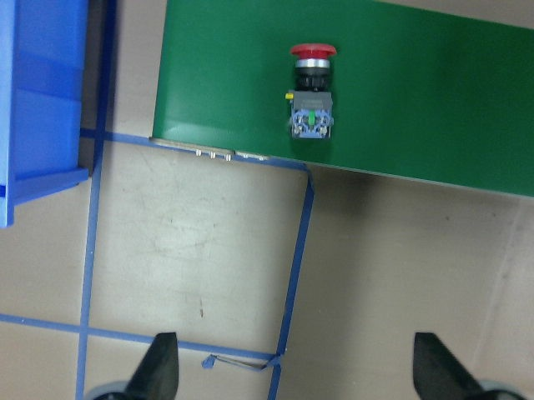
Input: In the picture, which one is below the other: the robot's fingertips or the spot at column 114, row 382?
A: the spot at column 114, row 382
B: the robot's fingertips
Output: A
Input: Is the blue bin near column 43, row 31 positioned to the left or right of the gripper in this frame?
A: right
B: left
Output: B
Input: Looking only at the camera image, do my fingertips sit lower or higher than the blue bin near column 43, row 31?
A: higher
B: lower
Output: B
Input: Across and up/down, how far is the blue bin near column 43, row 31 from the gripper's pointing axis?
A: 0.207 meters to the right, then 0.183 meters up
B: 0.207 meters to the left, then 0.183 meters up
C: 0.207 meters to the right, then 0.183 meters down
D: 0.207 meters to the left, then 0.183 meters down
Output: B
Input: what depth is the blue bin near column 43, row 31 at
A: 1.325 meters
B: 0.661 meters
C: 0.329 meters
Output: C
